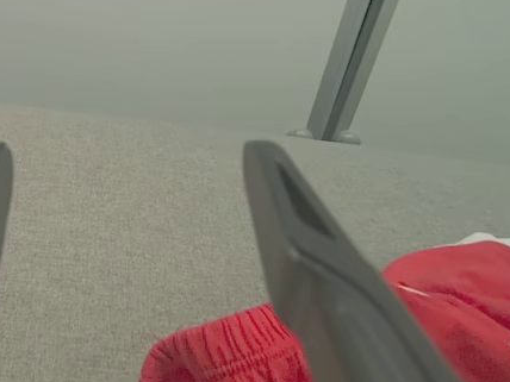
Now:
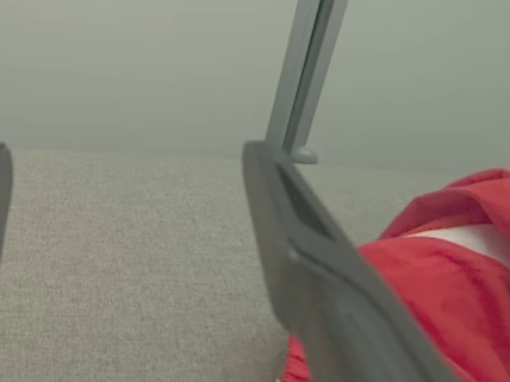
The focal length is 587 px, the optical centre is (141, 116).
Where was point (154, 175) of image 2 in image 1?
[203, 143]
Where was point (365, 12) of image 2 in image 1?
out of view
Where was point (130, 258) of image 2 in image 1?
[181, 219]
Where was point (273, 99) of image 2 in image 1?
[319, 79]
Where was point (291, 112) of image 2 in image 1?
[336, 94]
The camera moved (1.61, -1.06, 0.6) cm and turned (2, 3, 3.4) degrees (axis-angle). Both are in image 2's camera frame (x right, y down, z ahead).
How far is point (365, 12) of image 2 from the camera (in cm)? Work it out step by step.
Same point in image 1: out of view, so can't triangulate
Depth ~ 75.5 cm
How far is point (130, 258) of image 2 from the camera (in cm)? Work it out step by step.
Same point in image 1: (181, 219)
Lens distortion: small
Without the rotation = (181, 219) rotated by (-2, -3, -3.4) degrees = (157, 238)
Disparity in x = 157 - 130 = 27 px
Pixels from centre = 157 - 141 = 16 px
Depth = (focal length * move right - pixels from centre * move ahead) / disparity = (587 * 1.61 - 16 * 0.6) / 27 = (945.07 - 9.6) / 27 = 935.47 / 27 = 34.6 cm
